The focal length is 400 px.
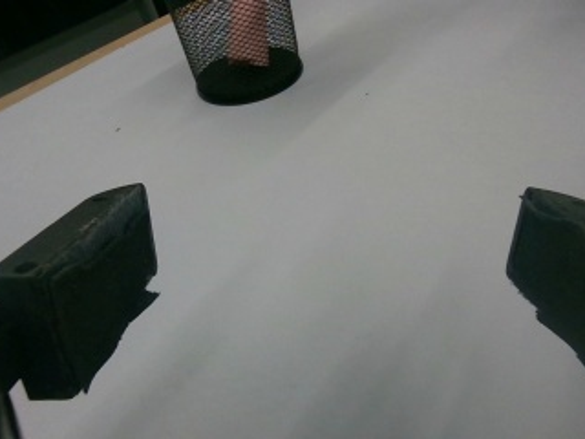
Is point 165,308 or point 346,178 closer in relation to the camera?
point 165,308

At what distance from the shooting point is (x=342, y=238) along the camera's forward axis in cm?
17.9

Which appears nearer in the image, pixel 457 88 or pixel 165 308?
pixel 165 308

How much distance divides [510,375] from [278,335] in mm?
80

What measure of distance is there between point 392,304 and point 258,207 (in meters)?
0.09

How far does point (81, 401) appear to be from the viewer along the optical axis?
147mm

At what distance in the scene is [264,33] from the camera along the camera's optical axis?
272mm

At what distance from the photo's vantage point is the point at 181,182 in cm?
23.2

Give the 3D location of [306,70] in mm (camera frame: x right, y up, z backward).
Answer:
(11, 114, -303)

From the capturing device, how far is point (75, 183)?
9.88 inches

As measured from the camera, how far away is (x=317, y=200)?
200 mm

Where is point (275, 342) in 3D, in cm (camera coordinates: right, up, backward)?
(-0.6, -4.6, -14.9)

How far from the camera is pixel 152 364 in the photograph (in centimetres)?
15.3

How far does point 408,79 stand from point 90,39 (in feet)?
5.67

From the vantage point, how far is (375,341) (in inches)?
5.59

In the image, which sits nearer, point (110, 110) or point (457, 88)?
point (457, 88)

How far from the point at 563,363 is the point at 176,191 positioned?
19.4cm
